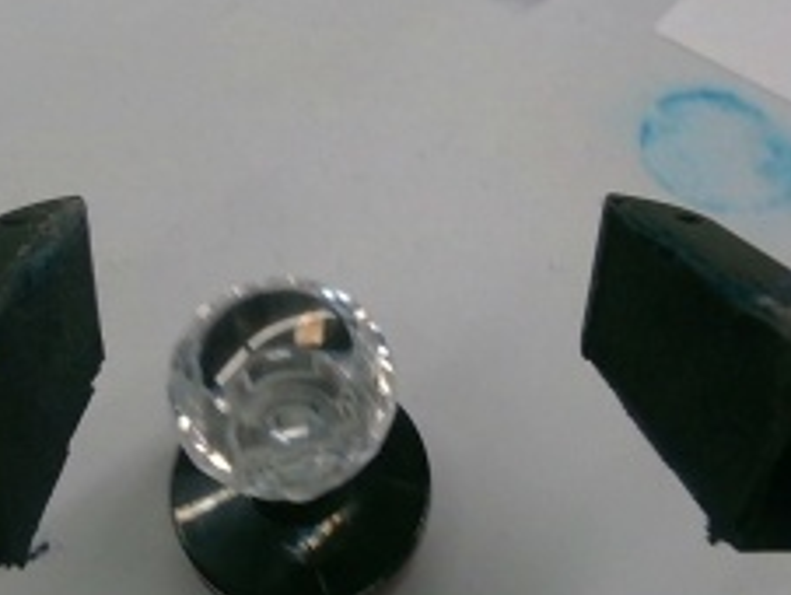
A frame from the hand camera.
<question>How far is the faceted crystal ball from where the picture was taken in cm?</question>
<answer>Somewhere near 12.8cm.</answer>
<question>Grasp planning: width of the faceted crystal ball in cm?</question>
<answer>Something like 3.5cm.</answer>
